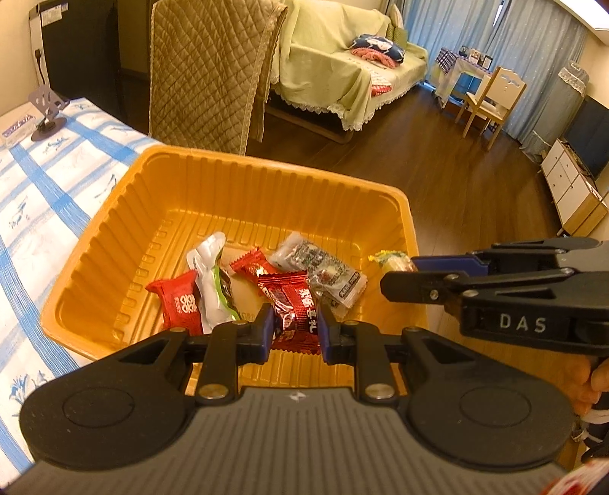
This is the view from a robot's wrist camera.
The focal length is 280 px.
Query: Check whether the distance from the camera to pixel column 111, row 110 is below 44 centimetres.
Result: No
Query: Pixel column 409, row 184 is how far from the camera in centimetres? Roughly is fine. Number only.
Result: 170
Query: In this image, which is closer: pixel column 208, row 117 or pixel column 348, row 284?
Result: pixel column 348, row 284
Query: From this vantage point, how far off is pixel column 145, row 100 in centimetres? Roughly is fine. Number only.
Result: 189
